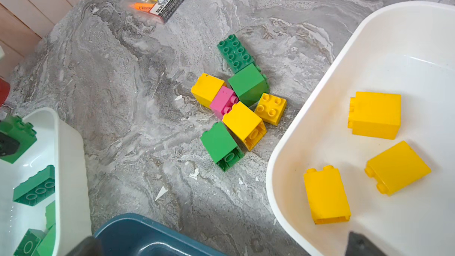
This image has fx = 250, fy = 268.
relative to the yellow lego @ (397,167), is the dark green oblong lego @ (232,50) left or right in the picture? left
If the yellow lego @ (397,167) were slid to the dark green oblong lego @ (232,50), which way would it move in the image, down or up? up
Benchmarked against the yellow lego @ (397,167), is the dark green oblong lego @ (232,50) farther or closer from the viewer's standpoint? farther
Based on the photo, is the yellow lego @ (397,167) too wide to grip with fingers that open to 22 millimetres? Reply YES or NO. YES
